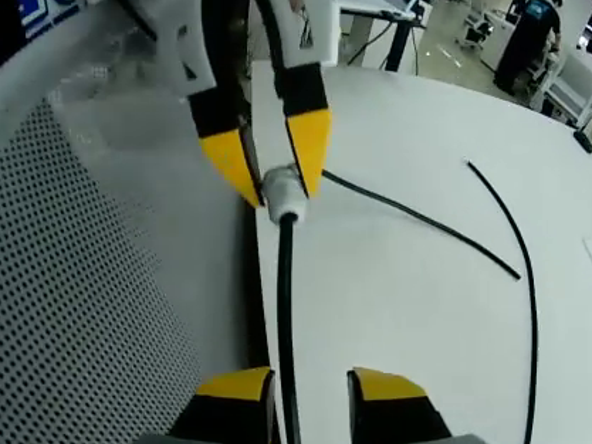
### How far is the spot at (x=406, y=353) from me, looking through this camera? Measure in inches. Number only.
9.3

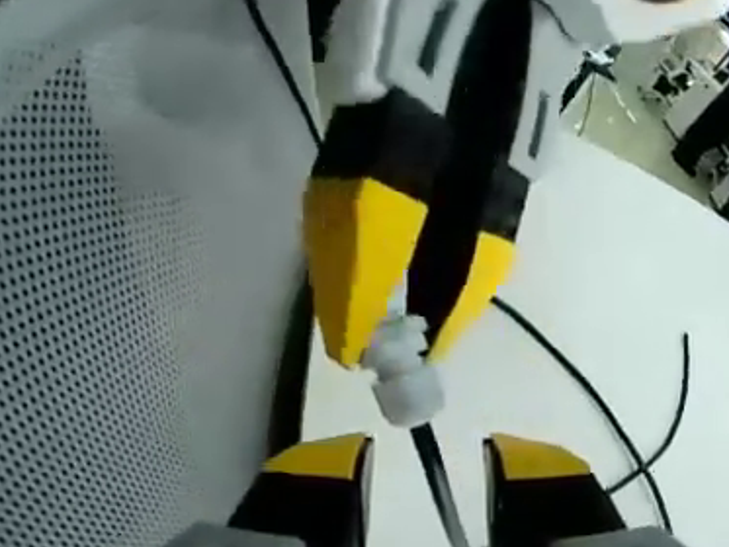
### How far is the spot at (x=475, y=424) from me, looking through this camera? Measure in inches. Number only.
11.0

